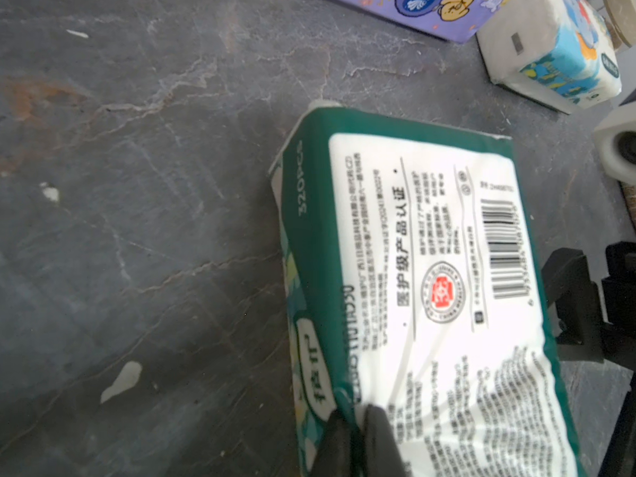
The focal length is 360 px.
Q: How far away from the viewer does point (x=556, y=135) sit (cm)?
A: 32.3 centimetres
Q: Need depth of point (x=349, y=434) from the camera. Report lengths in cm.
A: 8.5 centimetres
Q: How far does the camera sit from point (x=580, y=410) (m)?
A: 0.229 metres
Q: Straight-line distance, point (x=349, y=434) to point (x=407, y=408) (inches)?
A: 0.7 inches
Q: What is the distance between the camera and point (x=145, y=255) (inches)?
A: 4.7 inches
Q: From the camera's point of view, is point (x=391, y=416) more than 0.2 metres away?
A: no
